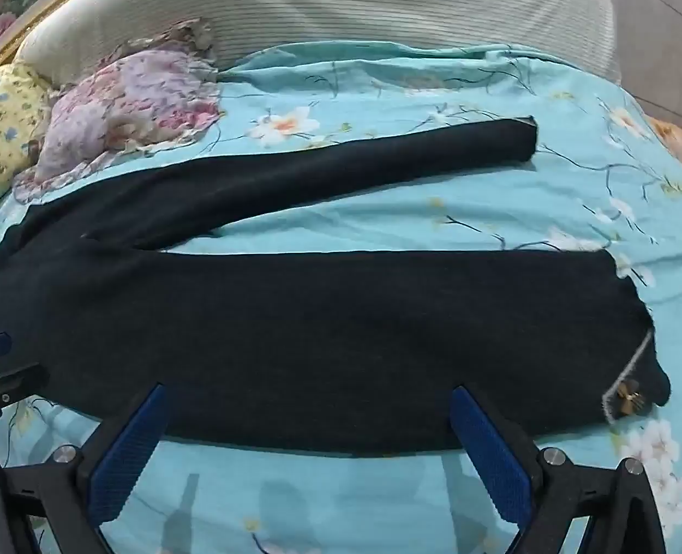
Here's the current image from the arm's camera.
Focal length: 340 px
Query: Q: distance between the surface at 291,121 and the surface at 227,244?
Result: The surface at 227,244 lies at a distance from the surface at 291,121 of about 25.8 cm.
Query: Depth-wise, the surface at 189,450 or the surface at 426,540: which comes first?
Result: Of the two, the surface at 189,450 and the surface at 426,540, the one nearest the camera is the surface at 426,540.
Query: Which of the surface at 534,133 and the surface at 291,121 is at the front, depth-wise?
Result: The nearer to the camera, of the surface at 534,133 and the surface at 291,121, is the surface at 534,133.
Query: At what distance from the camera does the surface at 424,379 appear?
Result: The distance from the camera to the surface at 424,379 is 14.0 cm.
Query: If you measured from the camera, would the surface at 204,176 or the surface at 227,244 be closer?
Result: Between the surface at 204,176 and the surface at 227,244, the one more in the foreground is the surface at 227,244.
